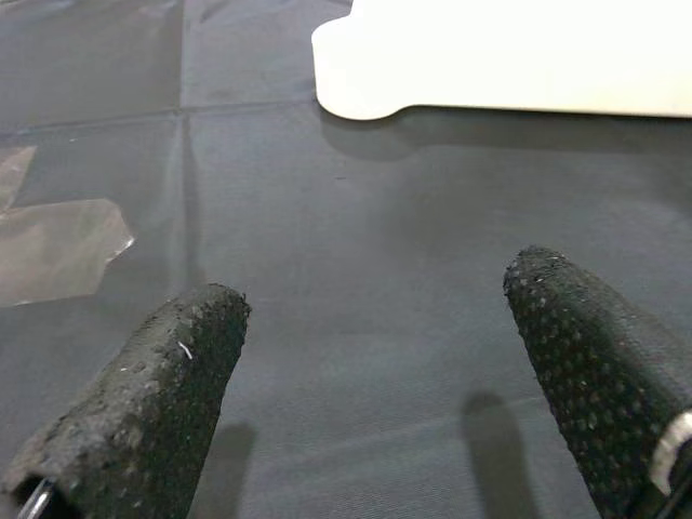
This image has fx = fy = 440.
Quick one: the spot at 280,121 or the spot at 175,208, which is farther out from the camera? the spot at 280,121
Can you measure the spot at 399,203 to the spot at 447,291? 5.9 cm
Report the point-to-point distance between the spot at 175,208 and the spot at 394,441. 16.1 cm
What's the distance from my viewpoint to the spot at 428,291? 19.8 cm
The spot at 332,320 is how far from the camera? 18.8 cm
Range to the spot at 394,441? 15.7 cm
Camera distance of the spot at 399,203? 23.3 cm
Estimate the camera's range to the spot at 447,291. 19.8 cm
